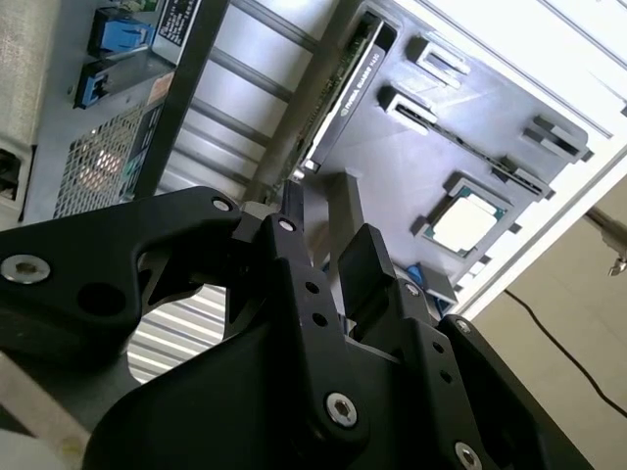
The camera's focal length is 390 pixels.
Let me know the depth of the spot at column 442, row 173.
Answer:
About 31.1 cm.
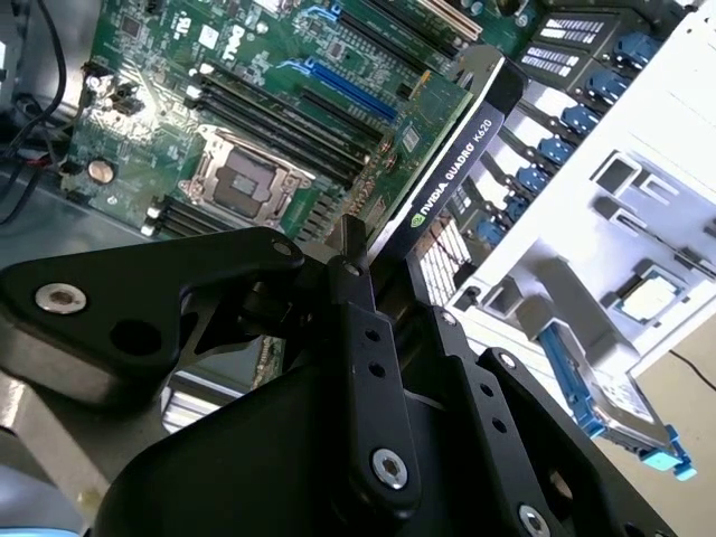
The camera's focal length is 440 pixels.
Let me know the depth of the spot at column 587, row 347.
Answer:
About 35.5 cm.
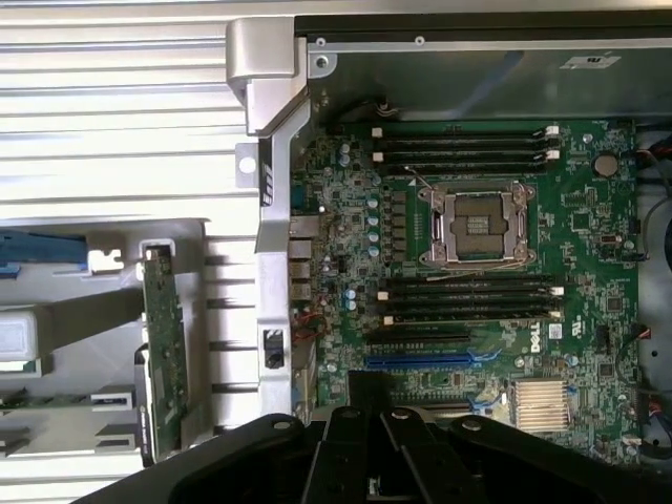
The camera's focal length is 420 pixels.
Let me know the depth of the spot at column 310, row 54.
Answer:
About 20.8 cm.
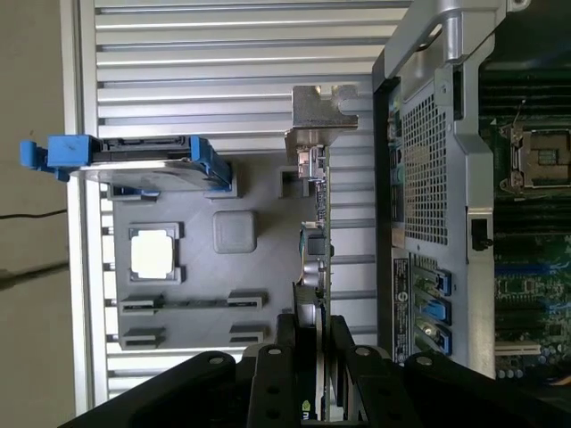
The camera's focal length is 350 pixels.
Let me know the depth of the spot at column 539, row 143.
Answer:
About 36.0 cm.
